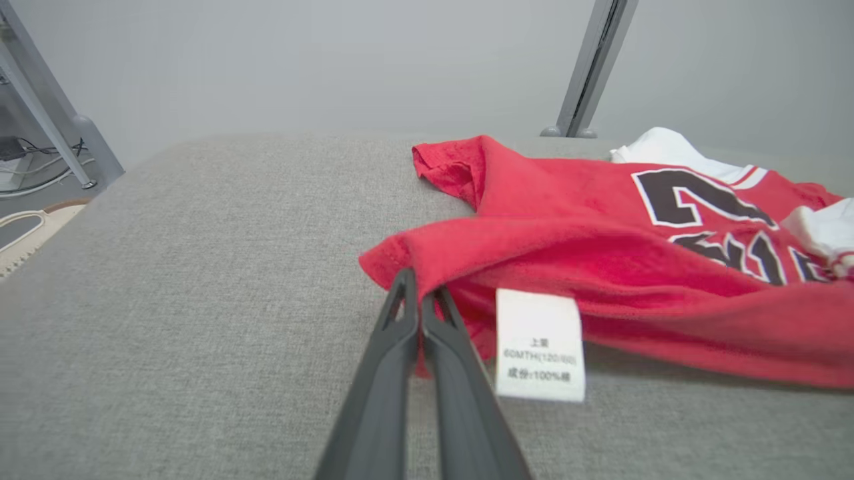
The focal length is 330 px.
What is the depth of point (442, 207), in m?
0.232
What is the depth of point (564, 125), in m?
0.627
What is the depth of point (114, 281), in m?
0.186
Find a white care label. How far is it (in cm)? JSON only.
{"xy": [541, 354], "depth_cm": 9.4}
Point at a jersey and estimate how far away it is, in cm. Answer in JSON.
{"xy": [644, 239], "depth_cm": 11.1}
